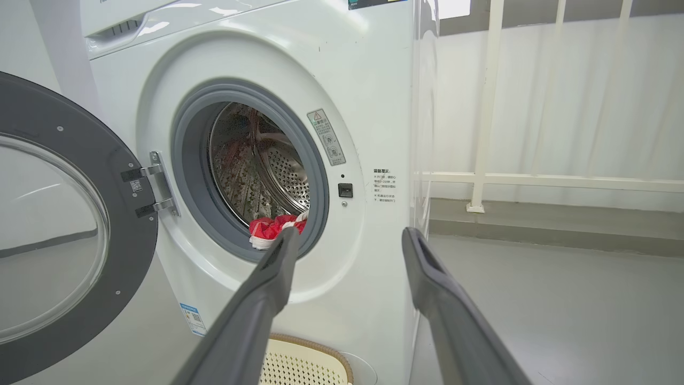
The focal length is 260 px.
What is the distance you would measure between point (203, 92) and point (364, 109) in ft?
0.915

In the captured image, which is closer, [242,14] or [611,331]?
[242,14]

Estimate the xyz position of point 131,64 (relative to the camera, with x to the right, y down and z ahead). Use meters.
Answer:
(-0.367, -0.225, 0.444)

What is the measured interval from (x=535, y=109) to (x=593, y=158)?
277 millimetres

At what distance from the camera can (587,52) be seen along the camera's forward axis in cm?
85.5

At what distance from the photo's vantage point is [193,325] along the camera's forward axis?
69.9 centimetres

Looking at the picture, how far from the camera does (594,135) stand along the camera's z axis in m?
0.926

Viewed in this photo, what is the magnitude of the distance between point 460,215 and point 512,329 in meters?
0.499

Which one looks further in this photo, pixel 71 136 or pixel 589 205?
pixel 589 205

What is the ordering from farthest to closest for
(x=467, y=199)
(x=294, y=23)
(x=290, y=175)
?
(x=467, y=199), (x=290, y=175), (x=294, y=23)

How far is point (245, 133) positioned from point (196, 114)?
0.309m

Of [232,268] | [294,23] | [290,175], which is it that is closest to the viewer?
[294,23]

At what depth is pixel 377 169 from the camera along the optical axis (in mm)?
348

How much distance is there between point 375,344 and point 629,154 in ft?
3.858

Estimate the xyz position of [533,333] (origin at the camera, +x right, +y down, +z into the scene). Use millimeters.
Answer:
(487, 358, 634)

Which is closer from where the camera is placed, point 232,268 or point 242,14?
point 242,14

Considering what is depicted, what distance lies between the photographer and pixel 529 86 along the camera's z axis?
37.58 inches

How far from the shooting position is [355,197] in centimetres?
39.4

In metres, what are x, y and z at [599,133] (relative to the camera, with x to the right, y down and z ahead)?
(0.951, -0.213, 0.909)

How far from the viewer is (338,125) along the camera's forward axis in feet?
1.189

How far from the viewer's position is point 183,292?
25.50 inches

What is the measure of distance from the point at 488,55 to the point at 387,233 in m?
0.903

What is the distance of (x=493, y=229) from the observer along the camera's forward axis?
100.8 centimetres
